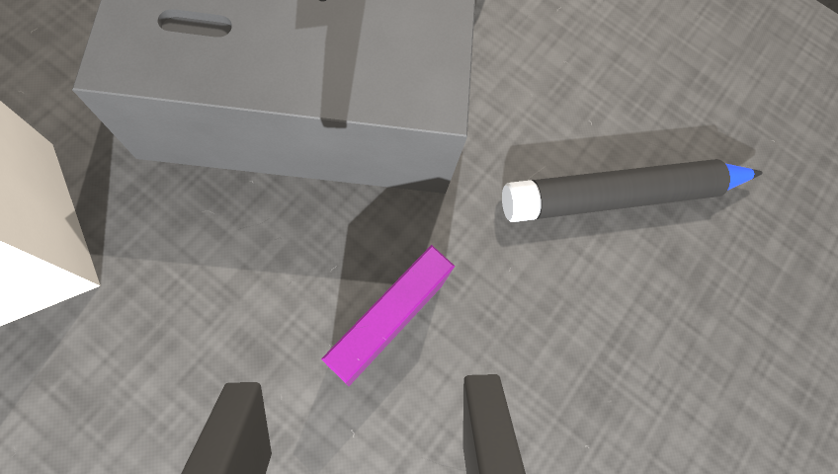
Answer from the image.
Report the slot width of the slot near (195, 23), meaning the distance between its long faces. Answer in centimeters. ~1 cm
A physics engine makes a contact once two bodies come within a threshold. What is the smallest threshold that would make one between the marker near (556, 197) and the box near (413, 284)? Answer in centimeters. ~4 cm
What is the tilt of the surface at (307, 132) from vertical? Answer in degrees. ~0 degrees
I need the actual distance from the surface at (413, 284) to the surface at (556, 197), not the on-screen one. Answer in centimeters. ~8 cm
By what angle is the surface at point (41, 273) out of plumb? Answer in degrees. ~0 degrees
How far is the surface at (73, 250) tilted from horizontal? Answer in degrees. ~90 degrees
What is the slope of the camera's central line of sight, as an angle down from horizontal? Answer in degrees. ~72 degrees
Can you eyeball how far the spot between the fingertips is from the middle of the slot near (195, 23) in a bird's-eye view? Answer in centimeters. ~15 cm
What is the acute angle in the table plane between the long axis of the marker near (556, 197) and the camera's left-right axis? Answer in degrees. ~9 degrees
